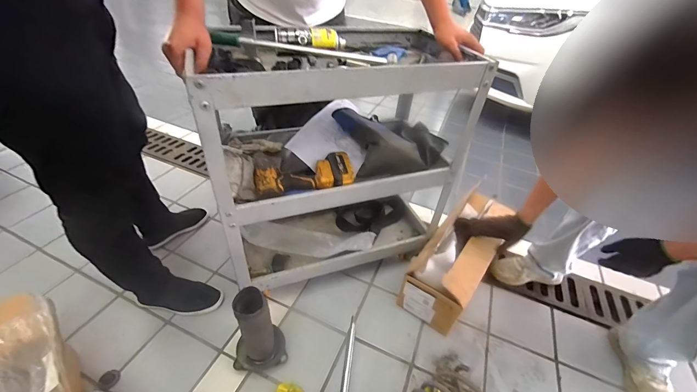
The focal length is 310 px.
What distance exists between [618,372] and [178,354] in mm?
1430

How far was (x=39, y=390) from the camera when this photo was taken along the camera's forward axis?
2.329 feet

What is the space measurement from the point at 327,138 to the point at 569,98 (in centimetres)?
132.8

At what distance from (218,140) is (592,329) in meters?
1.364

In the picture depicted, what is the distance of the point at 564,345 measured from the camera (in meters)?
1.078

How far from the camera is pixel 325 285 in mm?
1119

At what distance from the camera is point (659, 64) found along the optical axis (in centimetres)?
122.9

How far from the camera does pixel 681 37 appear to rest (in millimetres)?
1212

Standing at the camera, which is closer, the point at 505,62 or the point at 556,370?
the point at 556,370

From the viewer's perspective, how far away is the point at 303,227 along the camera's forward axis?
117.9cm

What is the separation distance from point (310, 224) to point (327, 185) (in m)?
0.409

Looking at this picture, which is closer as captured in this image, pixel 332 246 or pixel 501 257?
pixel 332 246

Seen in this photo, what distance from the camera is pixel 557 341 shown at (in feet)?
3.550

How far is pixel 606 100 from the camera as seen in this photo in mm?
1376

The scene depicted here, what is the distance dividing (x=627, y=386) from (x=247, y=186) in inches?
52.77

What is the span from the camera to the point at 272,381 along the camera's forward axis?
87.0 cm

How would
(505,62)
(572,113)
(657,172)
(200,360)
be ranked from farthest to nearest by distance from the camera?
1. (505,62)
2. (572,113)
3. (657,172)
4. (200,360)

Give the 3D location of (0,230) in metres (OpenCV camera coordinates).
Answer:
(-1.294, 0.127, 1.141)

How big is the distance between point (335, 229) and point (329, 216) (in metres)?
0.058

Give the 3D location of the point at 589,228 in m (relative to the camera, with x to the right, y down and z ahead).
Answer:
(0.793, 0.108, 1.012)

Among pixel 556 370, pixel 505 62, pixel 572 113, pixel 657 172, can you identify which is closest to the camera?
pixel 556 370

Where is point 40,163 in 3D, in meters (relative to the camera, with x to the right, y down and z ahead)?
(-0.629, -0.067, 0.628)
